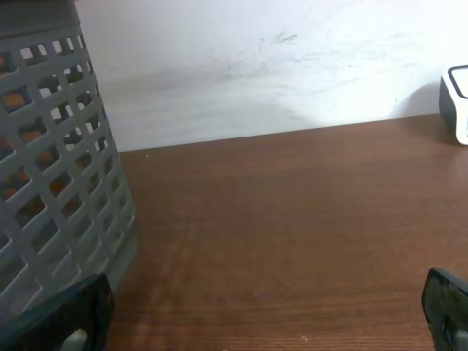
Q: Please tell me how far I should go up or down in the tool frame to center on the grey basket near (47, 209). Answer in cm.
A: Move 5.1 cm down.
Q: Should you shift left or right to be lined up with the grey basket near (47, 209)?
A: From what I can see, left.
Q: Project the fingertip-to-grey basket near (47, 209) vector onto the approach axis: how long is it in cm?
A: Approx. 12.5 cm.
